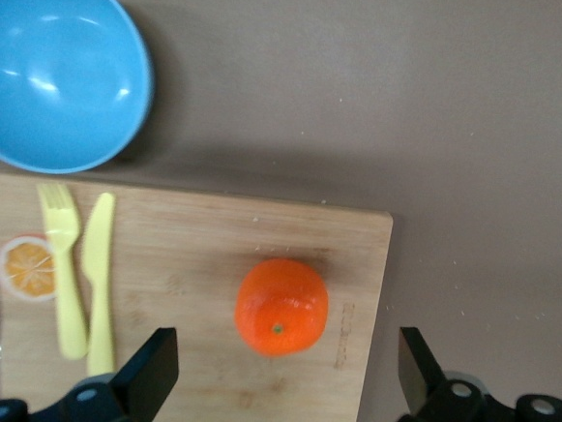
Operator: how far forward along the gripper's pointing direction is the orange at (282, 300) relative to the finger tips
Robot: Looks like 0.105 m.
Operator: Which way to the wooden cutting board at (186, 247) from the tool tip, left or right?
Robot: Going by the photo, left.
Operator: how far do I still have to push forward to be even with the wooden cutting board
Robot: About 0.152 m along the axis.
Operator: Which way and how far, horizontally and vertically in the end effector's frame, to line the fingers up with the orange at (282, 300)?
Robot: You'd move 0.011 m left and 0.024 m down.
